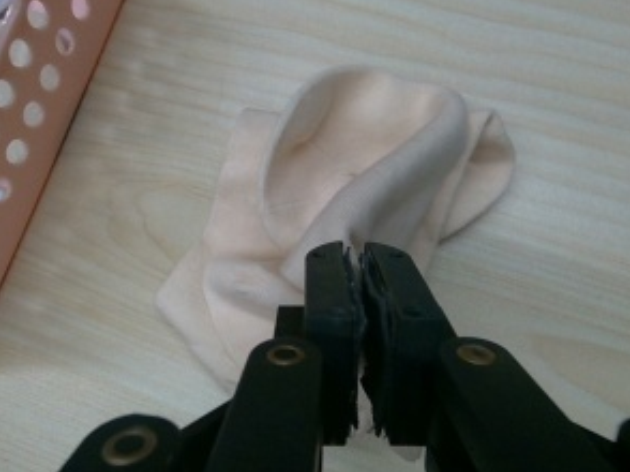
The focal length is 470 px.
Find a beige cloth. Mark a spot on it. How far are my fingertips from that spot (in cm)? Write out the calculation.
Where the fingertips would meet: at (348, 279), depth ≈ 11.2 cm
Beige cloth: at (386, 142), depth ≈ 17.1 cm
Ahead = object depth - fingertip depth = 17.1 - 11.2 = 5.9 cm
Right of the fingertips ≈ 1.9 cm
Down from the fingertips ≈ -4.7 cm
Straight-line distance = √(ahead² + right² + down²) = √(5.9² + 1.9² + (-4.7)²) = 7.8 cm
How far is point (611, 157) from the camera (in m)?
0.168
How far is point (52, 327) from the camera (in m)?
0.180
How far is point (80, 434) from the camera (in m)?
0.173
